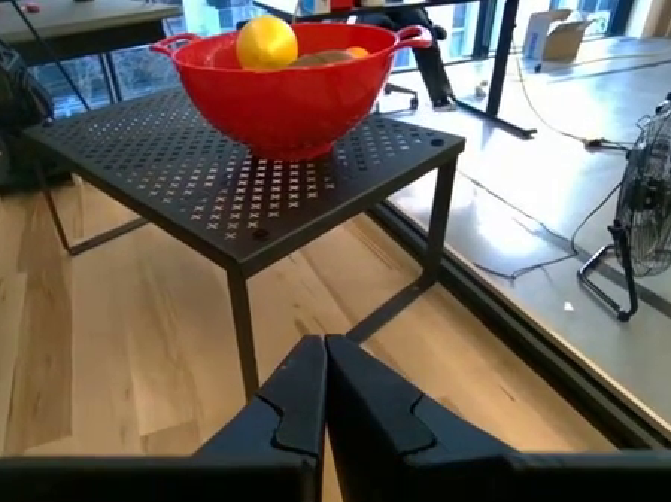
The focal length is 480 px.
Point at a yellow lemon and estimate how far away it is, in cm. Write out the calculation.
Position in the image: (266, 45)
Edges: (236, 41), (297, 41)
Apparent size = 297 − 236 = 61 px
Actual size ≈ 4.2 cm
Depth = focal length × actual size ÷ apparent size = 480 × 4.2 ÷ 61 = 33.0 cm
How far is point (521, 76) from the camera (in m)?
3.701
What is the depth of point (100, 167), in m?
0.354
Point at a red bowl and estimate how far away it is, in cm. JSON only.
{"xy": [282, 110], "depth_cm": 28.6}
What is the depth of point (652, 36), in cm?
434.9
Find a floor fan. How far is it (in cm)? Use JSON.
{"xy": [650, 230], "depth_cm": 154.2}
